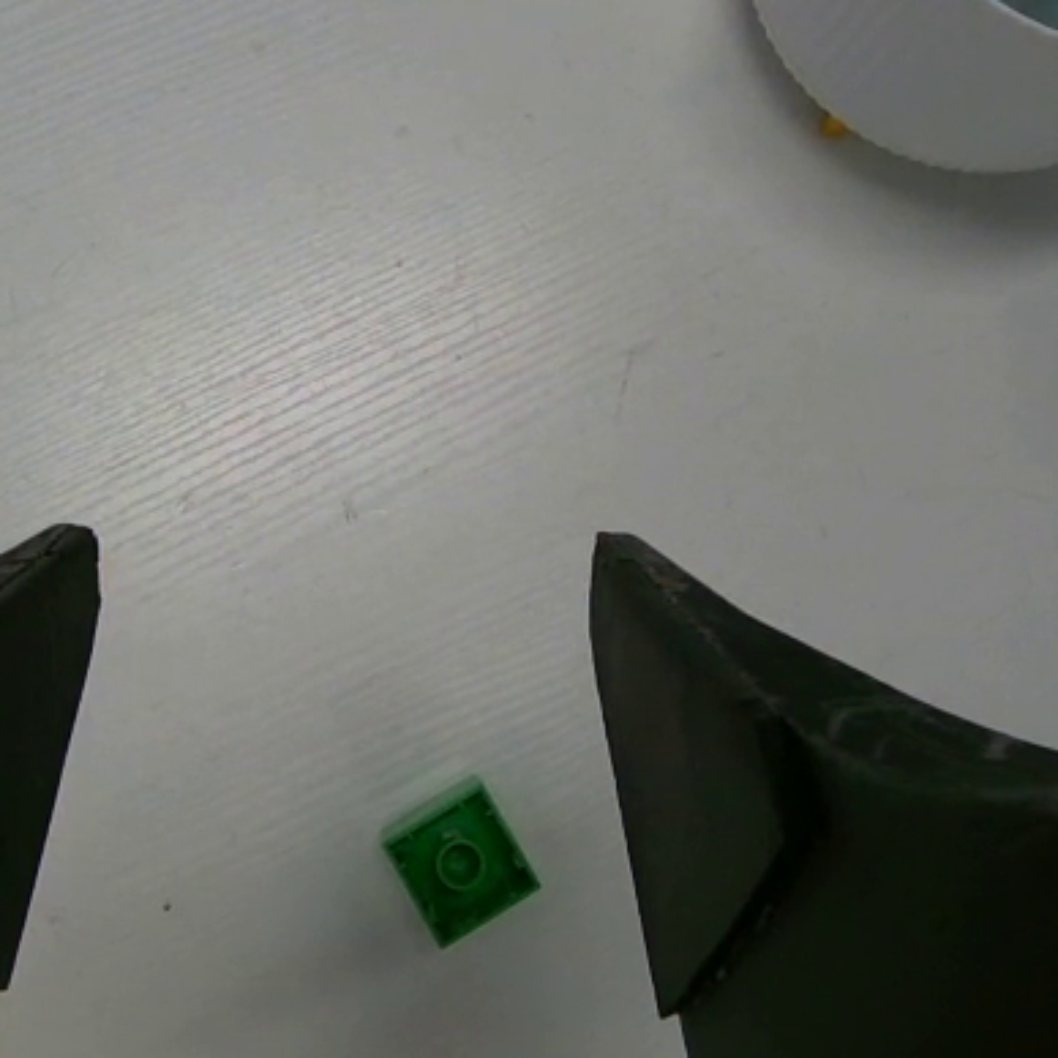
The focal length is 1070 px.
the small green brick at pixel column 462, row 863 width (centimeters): 3.1
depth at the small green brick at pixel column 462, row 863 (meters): 0.288
